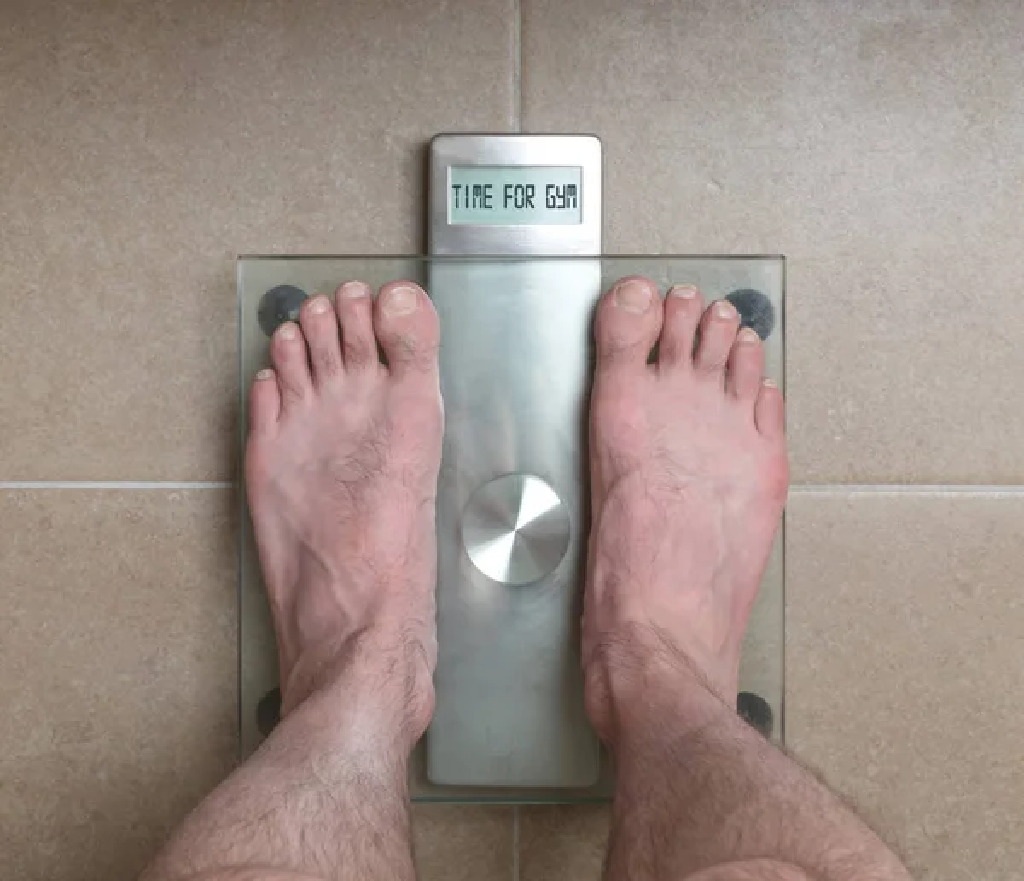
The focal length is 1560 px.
Prompt: From where this photo was taken, how far away is the glass scale platform located at (483, 456)?
1: 43.0 centimetres 2: 21.0 centimetres 3: 88.1 centimetres 4: 10.2 centimetres
Response: 3: 88.1 centimetres

Prompt: What's the z-distance of the digital display located at (516, 195) from the camera?
1: 88.7 centimetres 2: 179.0 centimetres
Response: 1: 88.7 centimetres

Prompt: Could you check if point (272, 446) is closer to the camera than 40 centimetres?
1: No 2: Yes
Response: 1: No

